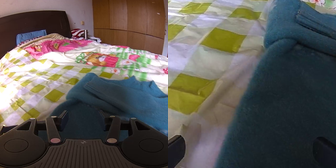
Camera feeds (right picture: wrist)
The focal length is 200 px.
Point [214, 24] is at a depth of 32 cm.
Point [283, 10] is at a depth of 30 cm.
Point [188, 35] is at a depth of 29 cm.
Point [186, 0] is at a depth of 41 cm.
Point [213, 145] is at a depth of 16 cm.
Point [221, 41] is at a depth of 28 cm.
